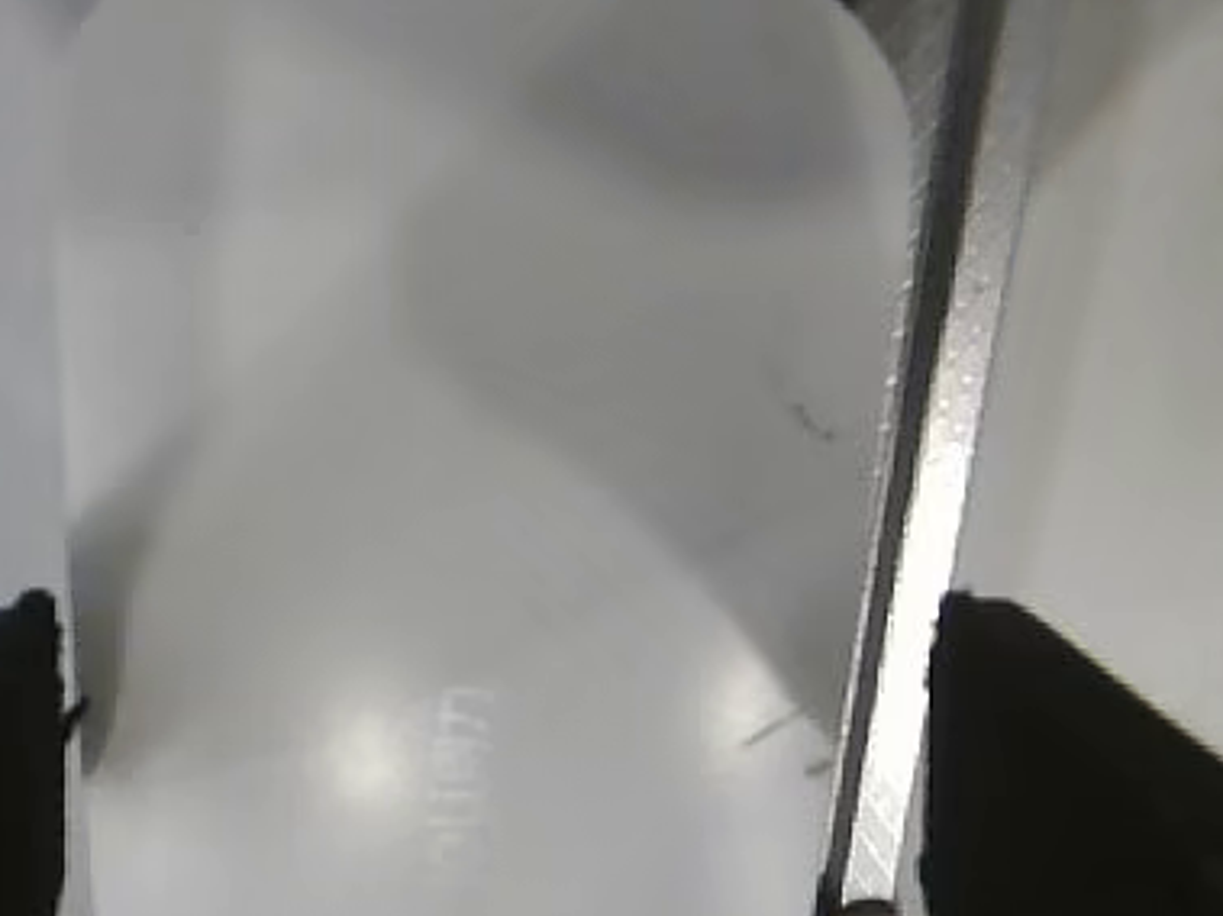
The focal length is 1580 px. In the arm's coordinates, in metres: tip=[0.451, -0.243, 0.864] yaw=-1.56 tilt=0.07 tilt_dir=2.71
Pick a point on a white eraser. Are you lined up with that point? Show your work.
White eraser: at (479, 569)
Going straight down, the gripper lands at: (486, 665)
Gap right in the image ≈ 0.000 m
Gap up in the image ≈ 0.008 m
Image right, in the arm's axes = (cos(yaw), sin(yaw)) = (cos(-1.56), sin(-1.56)) = (0.011, -1.000)
Image up, in the arm's axes = (-sin(yaw), cos(yaw)) = (1.000, 0.011)
Move = gap right × image right + gap up × image up = 0.000 × (0.011, -1.000) + 0.008 × (1.000, 0.011) = (0.008, 0.000) m
Target = tip + move = (0.451, -0.243) + (0.008, 0.000) = (0.459, -0.243) m
Distance to move = √(0.008² + 0.000²) = 0.008 m
Lined up (within 0.02 m)? 0.008 < 0.02, so yes
